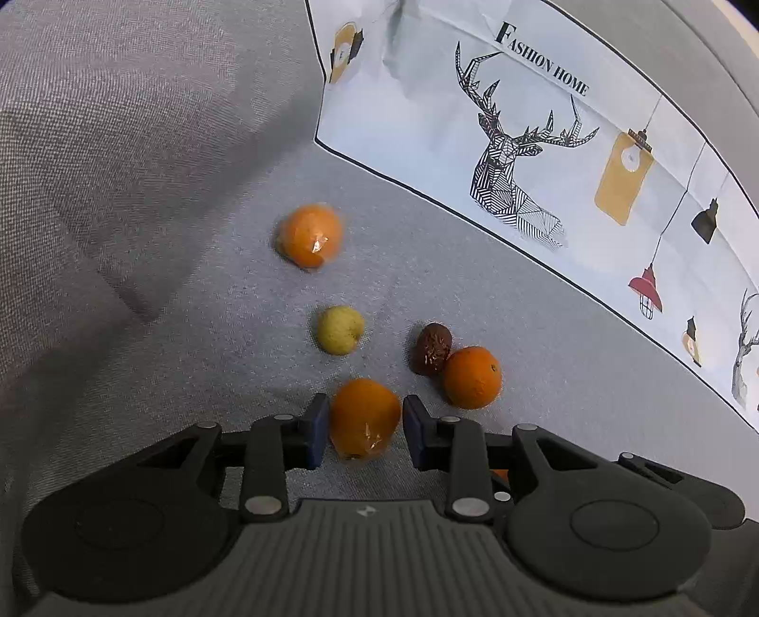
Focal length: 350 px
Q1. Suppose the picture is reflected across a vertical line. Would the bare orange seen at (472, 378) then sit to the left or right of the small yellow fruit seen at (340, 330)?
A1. left

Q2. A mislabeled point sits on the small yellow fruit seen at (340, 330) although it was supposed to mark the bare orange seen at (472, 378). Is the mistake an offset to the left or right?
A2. left

